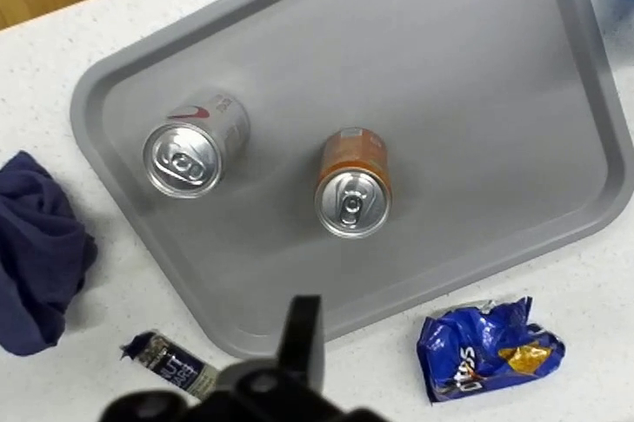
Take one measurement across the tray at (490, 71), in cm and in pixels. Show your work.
True size ~ 41.7 cm
Edges: (128, 223), (598, 33)
Apparent size = sqrt((598 - 128)**2 + (223 - 33)**2) = 507 px
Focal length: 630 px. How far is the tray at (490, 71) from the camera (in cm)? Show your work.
Depth = focal length * true size / apparent size = 630 * 41.7 / 507 = 51.8 cm
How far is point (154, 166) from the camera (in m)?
0.436
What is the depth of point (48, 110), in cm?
52.4
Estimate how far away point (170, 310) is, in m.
0.606
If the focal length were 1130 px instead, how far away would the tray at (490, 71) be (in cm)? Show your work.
Depth = focal length * true size / apparent size = 1130 * 41.7 / 507 = 92.9 cm
